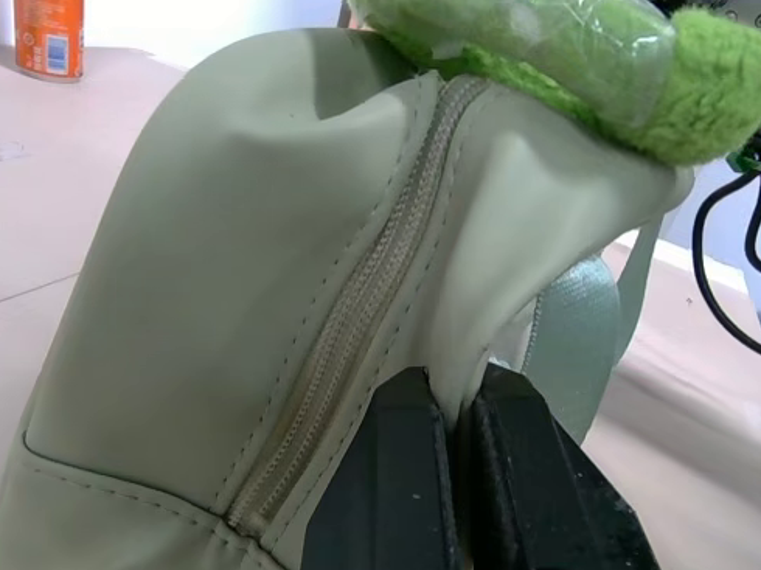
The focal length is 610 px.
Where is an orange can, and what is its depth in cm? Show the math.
Pixel: (45, 2)
Endpoints: (16, 30), (81, 30)
Size in the image = 81 - 16 = 65 px
Real size ≈ 5.6 cm
Distance from the camera = focal length × real size / size in the image = 610 × 5.6 / 65 = 52.6 cm
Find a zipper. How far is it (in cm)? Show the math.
Pixel: (361, 308)
Endpoints: (245, 535), (476, 79)
Size in the image = √((476 - 245)² + (535 - 79)²) = 511 px
Real size ≈ 9.0 cm
Distance from the camera = focal length × real size / size in the image = 610 × 9.0 / 511 = 10.7 cm
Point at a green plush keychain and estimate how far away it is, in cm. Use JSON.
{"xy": [681, 90], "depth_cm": 9.4}
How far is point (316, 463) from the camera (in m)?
0.11
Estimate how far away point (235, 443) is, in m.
0.11
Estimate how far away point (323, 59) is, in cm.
11.8
